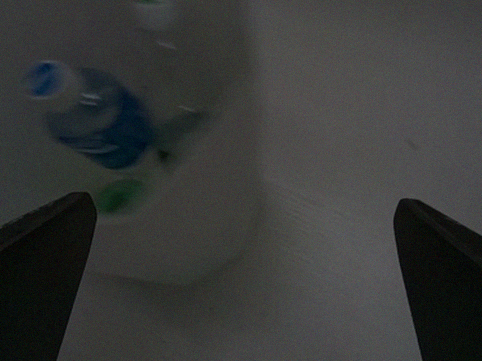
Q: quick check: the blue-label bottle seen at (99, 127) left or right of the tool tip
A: Left
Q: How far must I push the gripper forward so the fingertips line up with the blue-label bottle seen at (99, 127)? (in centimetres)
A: Approx. 17.6 centimetres
